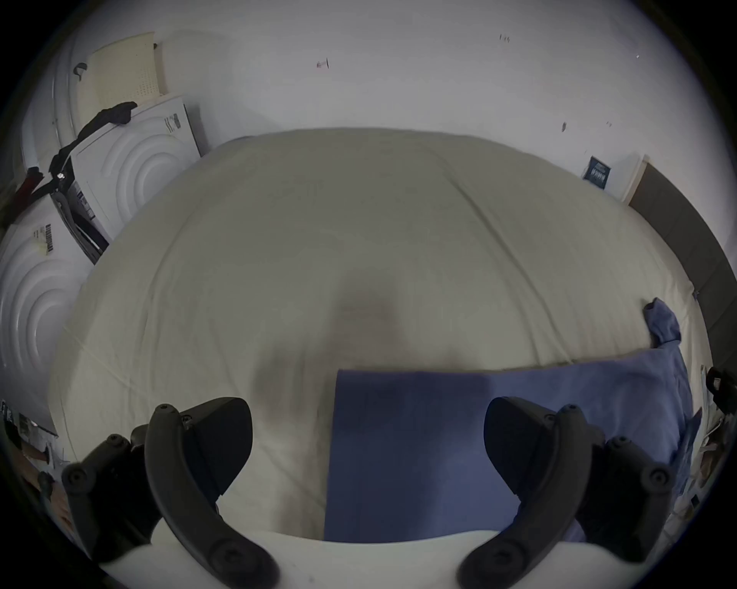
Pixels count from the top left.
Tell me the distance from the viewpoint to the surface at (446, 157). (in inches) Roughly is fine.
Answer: 16
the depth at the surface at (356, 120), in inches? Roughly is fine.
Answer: 26
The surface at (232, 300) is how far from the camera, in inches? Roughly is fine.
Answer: 7
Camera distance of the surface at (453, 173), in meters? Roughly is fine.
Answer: 0.34
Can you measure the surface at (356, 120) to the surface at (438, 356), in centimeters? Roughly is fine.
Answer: 88
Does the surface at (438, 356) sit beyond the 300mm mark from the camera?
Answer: Nope
